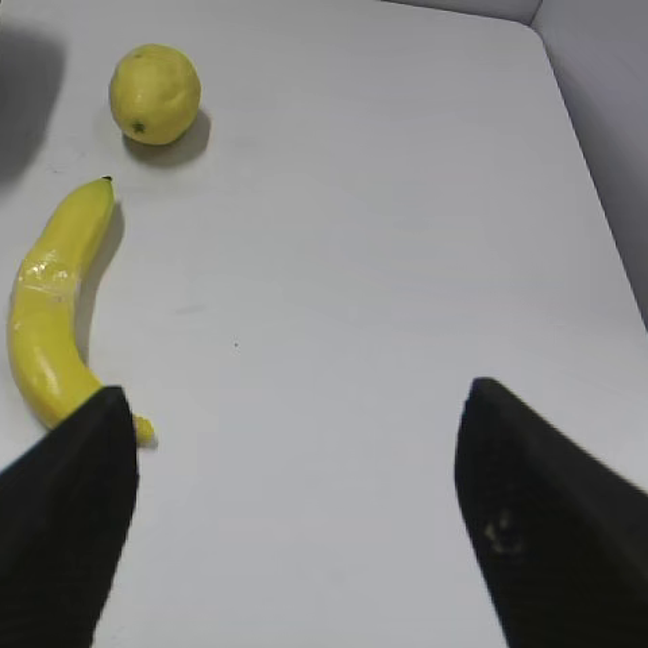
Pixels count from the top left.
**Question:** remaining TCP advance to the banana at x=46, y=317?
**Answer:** 226 millimetres

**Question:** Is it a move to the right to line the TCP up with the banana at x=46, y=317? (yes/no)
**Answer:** No

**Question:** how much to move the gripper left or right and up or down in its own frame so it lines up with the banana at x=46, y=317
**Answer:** Left 133 millimetres, down 84 millimetres

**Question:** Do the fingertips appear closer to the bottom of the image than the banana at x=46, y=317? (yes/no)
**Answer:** Yes

